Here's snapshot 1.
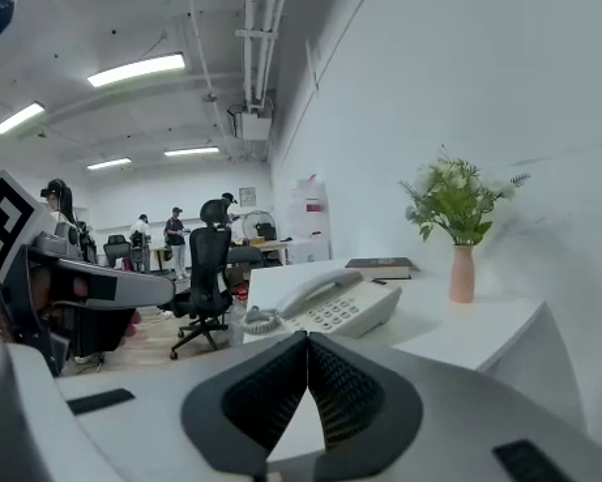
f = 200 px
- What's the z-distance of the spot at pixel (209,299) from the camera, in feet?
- Maybe 4.8 ft.
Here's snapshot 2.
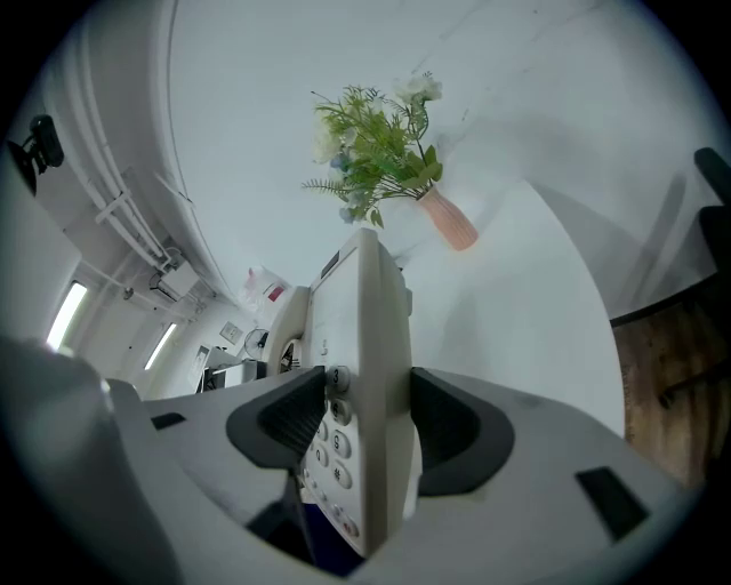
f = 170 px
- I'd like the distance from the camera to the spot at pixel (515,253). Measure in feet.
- About 0.7 ft from the camera.
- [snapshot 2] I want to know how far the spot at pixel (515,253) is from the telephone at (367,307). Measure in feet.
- ~0.8 ft
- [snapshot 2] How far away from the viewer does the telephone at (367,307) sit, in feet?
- That's 0.3 ft.
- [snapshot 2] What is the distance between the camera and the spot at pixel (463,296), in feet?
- It's 0.8 ft away.
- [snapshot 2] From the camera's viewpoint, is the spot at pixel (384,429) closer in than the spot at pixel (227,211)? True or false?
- true
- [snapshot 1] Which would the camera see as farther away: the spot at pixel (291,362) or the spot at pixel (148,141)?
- The spot at pixel (148,141) is deeper.
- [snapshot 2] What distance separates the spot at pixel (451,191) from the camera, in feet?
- Estimated at 1.2 ft.
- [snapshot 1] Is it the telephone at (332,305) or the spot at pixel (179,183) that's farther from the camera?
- The spot at pixel (179,183) is the farther one.
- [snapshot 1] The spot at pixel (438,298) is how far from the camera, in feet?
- Looks like 1.4 ft.
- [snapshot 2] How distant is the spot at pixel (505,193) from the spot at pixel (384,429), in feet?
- 1.5 ft or so.
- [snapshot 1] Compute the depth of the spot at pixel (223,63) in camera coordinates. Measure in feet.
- 7.1 ft or so.
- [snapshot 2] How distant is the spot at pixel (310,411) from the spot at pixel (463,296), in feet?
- approx 0.8 ft
